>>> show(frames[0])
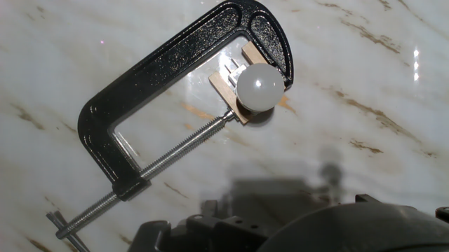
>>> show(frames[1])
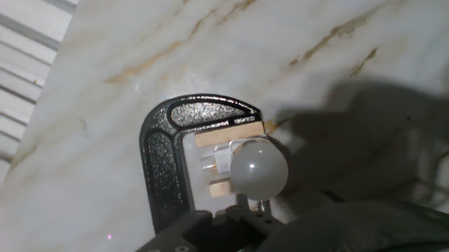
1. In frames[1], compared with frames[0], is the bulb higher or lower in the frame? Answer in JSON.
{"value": "lower"}
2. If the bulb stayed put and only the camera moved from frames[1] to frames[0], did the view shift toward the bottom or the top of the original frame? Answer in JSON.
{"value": "the bottom"}
